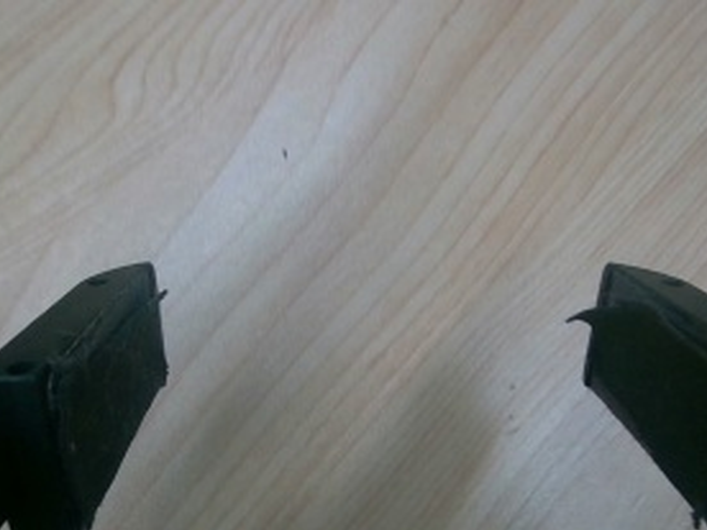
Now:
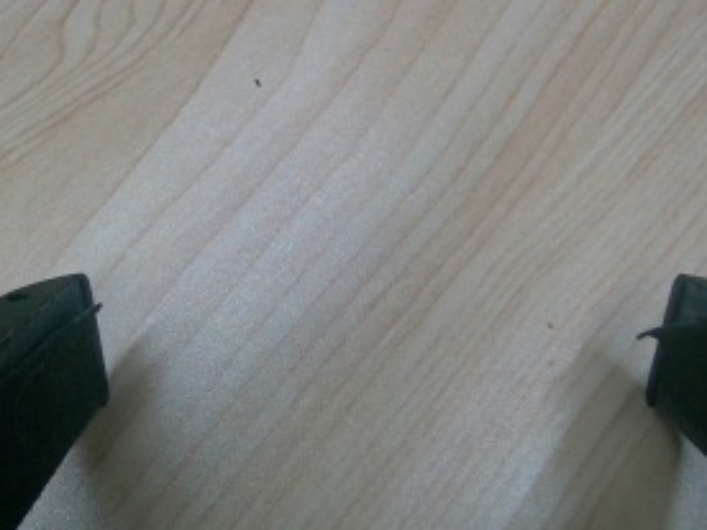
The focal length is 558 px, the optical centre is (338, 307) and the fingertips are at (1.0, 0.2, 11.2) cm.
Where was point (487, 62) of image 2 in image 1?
[482, 146]
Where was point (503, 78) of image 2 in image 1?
[494, 162]
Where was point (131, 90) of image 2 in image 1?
[175, 153]
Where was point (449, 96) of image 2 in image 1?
[448, 176]
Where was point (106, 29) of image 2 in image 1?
[151, 90]
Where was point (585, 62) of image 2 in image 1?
[564, 152]
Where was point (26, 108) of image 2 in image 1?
[83, 164]
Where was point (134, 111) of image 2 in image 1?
[177, 174]
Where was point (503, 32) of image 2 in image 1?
[497, 118]
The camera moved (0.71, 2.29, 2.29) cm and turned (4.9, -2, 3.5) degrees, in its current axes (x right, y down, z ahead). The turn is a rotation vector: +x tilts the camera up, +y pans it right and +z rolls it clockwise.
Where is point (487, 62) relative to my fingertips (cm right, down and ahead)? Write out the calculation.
In image 1: (482, 146)
Lens distortion: small
Without the rotation = (482, 146) rotated by (-4.9, 2, -3.5) degrees = (491, 186)
Parallax in y = 186 - 62 = 124 px
Pixels from centre = 186 - 307 = -121 px
Depth = (focal length · move down - pixels from centre · move ahead) / parallax = (558 · 2.29 - (-121) · 2.29) / 124 = (1277.82 - (-277.09)) / 124 = 1554.91 / 124 = 12.5 cm
Right of the camera = (x - centre x) · depth / focal length = (487 - 338) · 12.5 / 558 = 3.3 cm
Down from the camera = (y - centre y) · depth / focal length = (62 - 307) · 12.5 / 558 = -5.5 cm
From the fingertips = (right, down, depth) - fingertips = (3.3, -5.5, 12.5) - (1.0, 0.2, 11.2) = (2.3, -5.7, 1.3) cm
Between the fingers? no
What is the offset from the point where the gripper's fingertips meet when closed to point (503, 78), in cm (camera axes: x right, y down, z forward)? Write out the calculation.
In image 1: (494, 162)
Lens distortion: small
Without the rotation = (494, 162) rotated by (-4.9, 2, -3.5) degrees = (504, 201)
Parallax in y = 201 - 78 = 123 px
Pixels from centre = 201 - 307 = -106 px
Depth = (focal length · move down - pixels from centre · move ahead) / parallax = (558 · 2.29 - (-106) · 2.29) / 123 = (1277.82 - (-242.74)) / 123 = 1520.56 / 123 = 12.4 cm
Right of the camera = (x - centre x) · depth / focal length = (503 - 338) · 12.4 / 558 = 3.7 cm
Down from the camera = (y - centre y) · depth / focal length = (78 - 307) · 12.4 / 558 = -5.1 cm
From the fingertips = (right, down, depth) - fingertips = (3.7, -5.1, 12.4) - (1.0, 0.2, 11.2) = (2.7, -5.3, 1.2) cm
Between the fingers? no
